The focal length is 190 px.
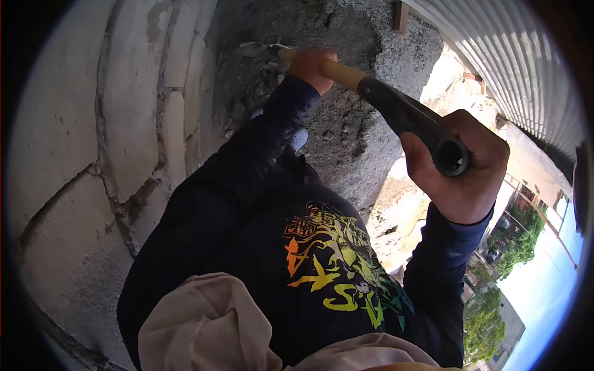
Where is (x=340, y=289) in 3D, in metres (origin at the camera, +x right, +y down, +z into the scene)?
(0.041, 0.095, 0.162)

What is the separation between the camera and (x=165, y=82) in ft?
1.011

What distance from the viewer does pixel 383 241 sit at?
2.315 metres

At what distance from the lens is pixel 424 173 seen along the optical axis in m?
0.119

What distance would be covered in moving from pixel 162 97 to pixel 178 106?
0.423 ft

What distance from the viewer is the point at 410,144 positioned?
12.6 centimetres

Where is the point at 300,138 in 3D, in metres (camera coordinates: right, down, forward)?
(0.018, -0.346, 1.259)

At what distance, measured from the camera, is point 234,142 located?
0.305 m

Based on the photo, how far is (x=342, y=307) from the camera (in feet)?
0.466

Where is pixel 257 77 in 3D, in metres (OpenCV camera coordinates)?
(-0.248, -0.690, 1.006)

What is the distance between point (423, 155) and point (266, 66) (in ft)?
3.678

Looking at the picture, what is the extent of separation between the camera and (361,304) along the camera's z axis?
0.151 meters

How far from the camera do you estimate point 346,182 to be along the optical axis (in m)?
1.442

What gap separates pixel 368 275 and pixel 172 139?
54.1 cm

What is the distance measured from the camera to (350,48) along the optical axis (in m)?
0.806
